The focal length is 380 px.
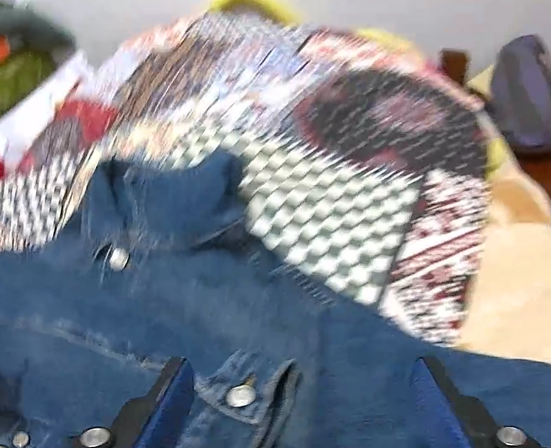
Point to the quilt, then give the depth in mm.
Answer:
(335, 209), 366 mm

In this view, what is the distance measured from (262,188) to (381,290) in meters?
0.160

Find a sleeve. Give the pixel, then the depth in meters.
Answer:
(531, 399), 0.191 meters

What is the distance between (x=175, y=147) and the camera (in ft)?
1.397

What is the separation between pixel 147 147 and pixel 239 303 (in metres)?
0.258

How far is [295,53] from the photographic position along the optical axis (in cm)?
64.0

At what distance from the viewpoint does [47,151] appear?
0.602m

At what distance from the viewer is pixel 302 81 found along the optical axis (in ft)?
1.708

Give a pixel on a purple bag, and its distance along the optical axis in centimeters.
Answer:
[531, 98], 108.1 centimeters

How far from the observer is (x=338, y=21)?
4.337 feet

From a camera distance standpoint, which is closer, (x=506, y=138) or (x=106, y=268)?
(x=106, y=268)

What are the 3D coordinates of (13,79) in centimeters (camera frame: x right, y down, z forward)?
(-118.2, -67.5, 129.8)

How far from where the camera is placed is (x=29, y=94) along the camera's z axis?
1.408 meters

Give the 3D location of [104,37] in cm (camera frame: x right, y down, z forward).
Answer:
(-80.7, -88.4, 148.1)

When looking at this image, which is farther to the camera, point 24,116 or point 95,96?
point 24,116

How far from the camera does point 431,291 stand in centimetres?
28.3

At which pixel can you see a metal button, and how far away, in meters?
(240, 397), 0.242 meters

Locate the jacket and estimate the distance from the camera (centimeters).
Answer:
(201,337), 28.6 centimeters

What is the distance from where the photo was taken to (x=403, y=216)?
1.128 ft

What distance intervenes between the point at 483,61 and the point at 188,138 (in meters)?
1.404

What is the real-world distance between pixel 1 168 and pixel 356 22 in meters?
1.291
